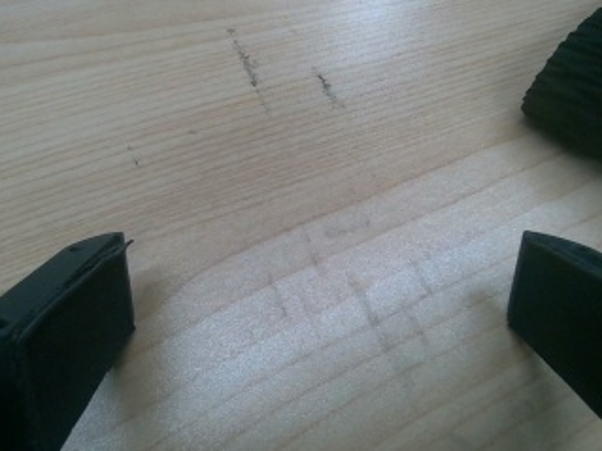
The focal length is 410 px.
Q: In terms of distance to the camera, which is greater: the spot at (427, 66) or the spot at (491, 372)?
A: The spot at (427, 66).
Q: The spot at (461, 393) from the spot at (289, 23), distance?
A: Approximately 0.128 meters.
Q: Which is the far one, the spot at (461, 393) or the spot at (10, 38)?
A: The spot at (10, 38).
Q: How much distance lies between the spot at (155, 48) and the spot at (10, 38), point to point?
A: Approximately 0.053 meters.
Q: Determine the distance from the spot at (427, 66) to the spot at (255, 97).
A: Approximately 0.058 meters.
